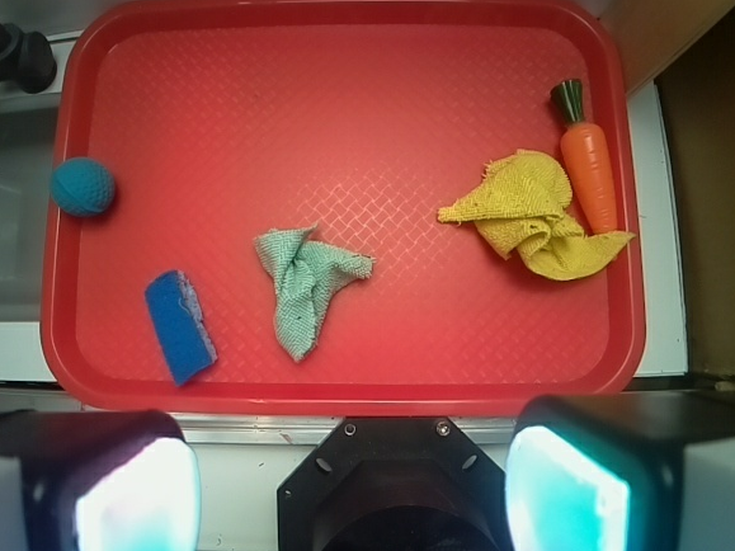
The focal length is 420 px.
Out of the spot at column 113, row 83 and the blue ball at pixel column 84, row 187, the one further from the camera is the spot at column 113, row 83.
The distance between the lens and the spot at column 234, row 432 is 29.3cm.
The distance of the spot at column 687, row 80 from the blue ball at pixel column 84, row 187 is about 45.6cm.
The 3D distance between the spot at column 191, row 123 and the spot at column 560, row 108 comes to 28.5cm.
The spot at column 560, row 108 sits 32.2cm from the camera.
The estimated depth of the spot at column 543, row 249 from the camera is 29.7cm.
The range from the camera to the spot at column 191, row 123 is 31.7cm.
Along the camera's viewing axis, the spot at column 45, row 151 is 32.1cm out.
